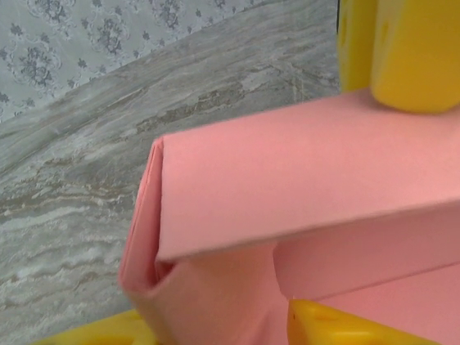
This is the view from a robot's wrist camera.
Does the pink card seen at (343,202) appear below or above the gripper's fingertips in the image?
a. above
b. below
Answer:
a.
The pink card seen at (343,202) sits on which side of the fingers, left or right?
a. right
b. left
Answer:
a.
